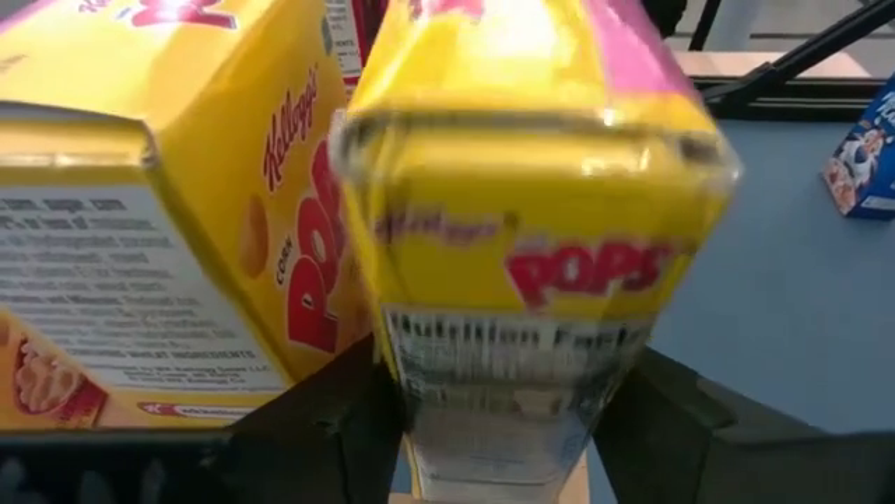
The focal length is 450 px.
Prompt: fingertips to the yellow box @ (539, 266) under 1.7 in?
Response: No

